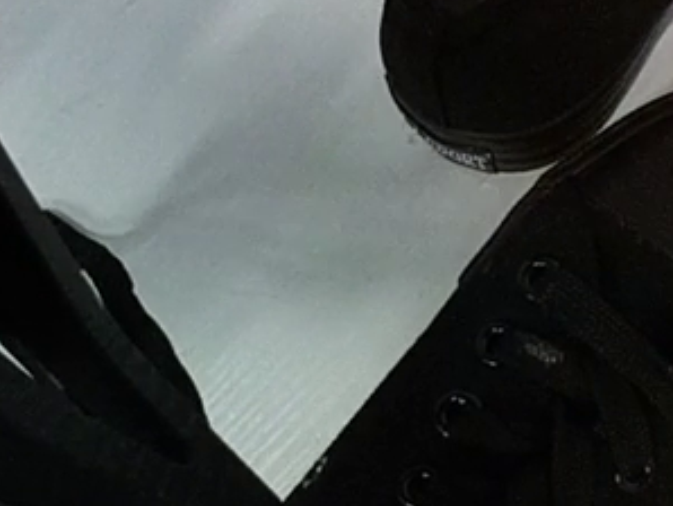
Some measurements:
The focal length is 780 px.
* **depth of the surface at (x=86, y=59) (centimetres):** 25.4
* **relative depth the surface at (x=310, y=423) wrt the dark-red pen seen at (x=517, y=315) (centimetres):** No dark-red pen in this image.
* **the surface at (x=488, y=125) distance from lens (centimetres):** 18.0
* **range to the shoe seen at (x=640, y=349) (centimetres):** 14.7
